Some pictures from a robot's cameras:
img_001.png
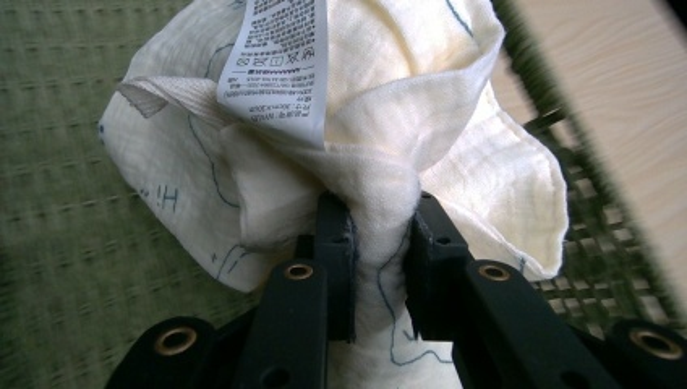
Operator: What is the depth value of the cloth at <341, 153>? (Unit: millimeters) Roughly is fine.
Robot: 90 mm
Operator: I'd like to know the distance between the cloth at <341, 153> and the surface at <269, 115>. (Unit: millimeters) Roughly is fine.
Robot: 21 mm
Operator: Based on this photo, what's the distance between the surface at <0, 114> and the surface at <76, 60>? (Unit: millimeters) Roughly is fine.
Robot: 49 mm
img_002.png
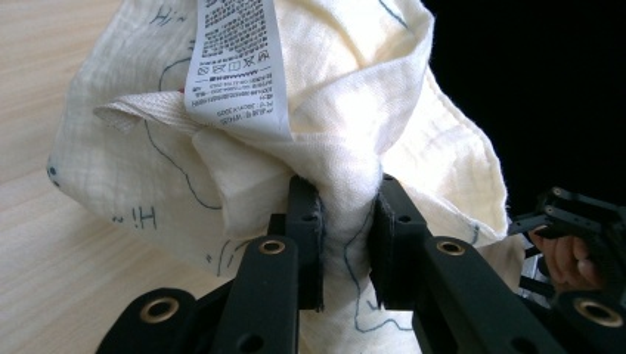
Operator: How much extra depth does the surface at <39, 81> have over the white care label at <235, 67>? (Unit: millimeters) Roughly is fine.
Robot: 100 mm
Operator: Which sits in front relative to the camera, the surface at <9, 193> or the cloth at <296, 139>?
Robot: the cloth at <296, 139>
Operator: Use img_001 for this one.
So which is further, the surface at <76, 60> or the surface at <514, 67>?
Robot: the surface at <76, 60>
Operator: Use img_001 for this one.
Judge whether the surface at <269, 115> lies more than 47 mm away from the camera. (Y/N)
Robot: Y
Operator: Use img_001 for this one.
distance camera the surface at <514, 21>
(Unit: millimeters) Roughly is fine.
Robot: 170 mm
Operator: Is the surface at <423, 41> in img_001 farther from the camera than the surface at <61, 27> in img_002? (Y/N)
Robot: N
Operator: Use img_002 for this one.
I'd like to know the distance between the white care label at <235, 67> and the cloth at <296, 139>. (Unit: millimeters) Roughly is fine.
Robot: 38 mm
